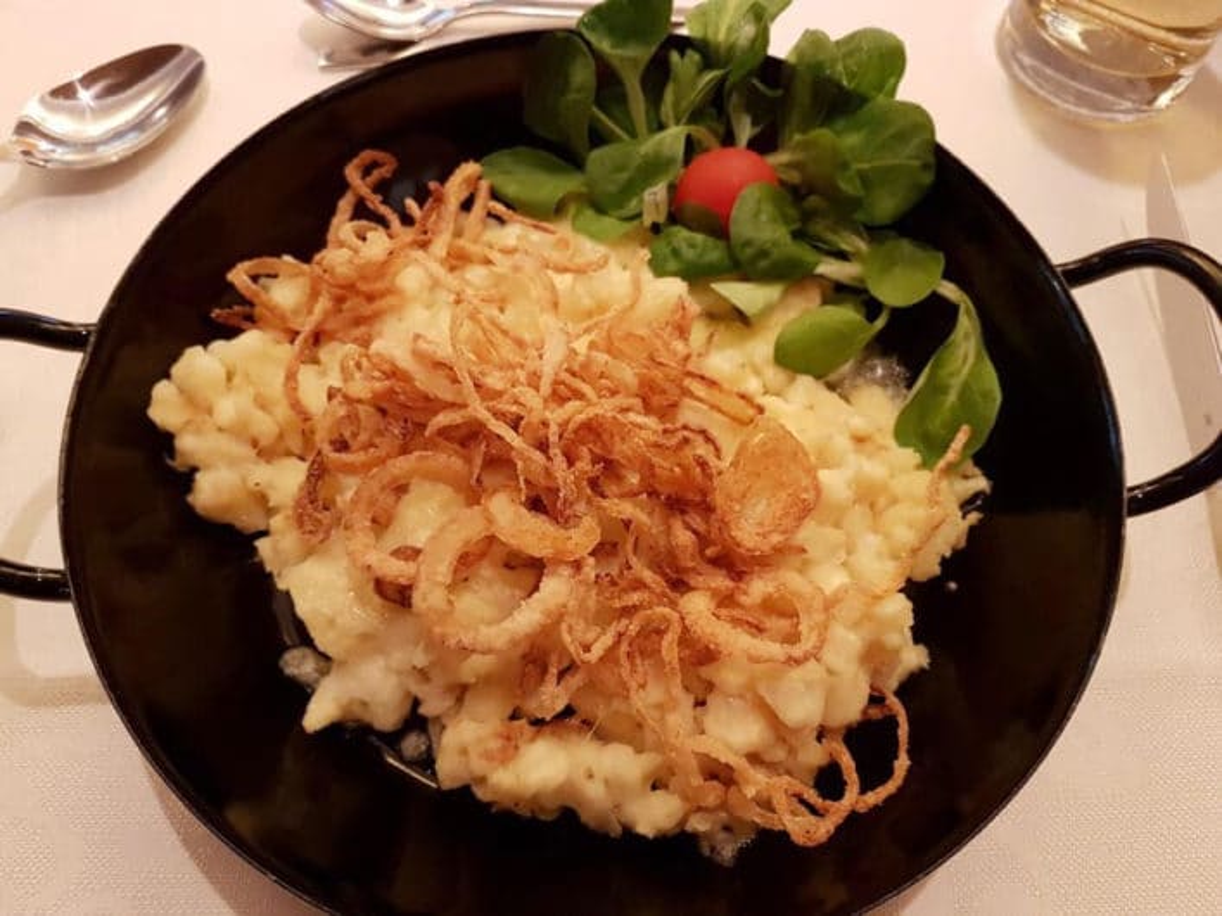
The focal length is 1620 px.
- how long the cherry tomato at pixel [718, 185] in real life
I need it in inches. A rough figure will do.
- close to 1 in
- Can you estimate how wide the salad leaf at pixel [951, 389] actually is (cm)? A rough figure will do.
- It measures about 2 cm.
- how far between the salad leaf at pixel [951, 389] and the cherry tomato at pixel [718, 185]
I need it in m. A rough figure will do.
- I'd say 0.08 m.
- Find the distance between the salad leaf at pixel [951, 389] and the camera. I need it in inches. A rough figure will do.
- 15 in from the camera.
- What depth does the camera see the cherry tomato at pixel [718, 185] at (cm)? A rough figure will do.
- About 40 cm from the camera.
